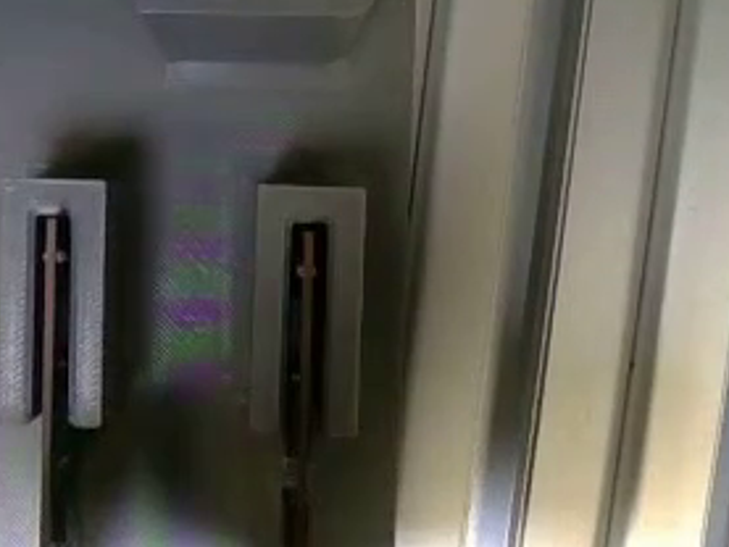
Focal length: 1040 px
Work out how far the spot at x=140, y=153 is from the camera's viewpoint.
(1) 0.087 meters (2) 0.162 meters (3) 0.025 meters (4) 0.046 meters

(2)

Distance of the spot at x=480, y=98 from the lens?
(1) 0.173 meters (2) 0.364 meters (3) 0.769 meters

(1)

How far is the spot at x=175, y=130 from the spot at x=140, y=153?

0.007 meters

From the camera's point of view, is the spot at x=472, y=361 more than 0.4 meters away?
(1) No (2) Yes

(1)

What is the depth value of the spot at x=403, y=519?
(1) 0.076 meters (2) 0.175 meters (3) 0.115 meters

(2)

